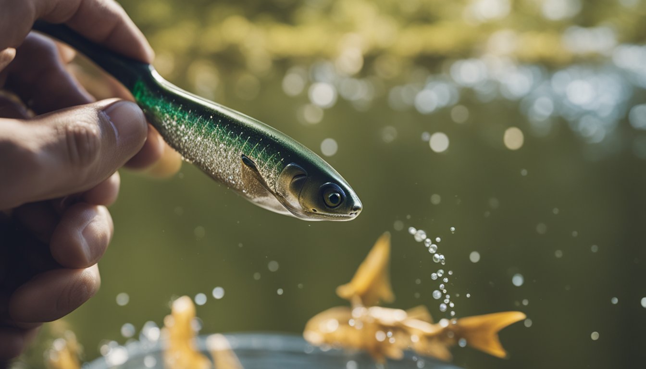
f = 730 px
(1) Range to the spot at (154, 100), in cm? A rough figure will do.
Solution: 23 centimetres
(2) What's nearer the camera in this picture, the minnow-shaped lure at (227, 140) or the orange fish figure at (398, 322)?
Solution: the minnow-shaped lure
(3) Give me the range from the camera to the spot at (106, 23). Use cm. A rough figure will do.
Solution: 25 centimetres
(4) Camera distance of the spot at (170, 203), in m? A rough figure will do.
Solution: 0.35 metres
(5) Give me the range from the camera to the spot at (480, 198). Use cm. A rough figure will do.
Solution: 31 centimetres
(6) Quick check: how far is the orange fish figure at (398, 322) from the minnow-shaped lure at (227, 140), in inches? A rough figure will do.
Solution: 4 inches
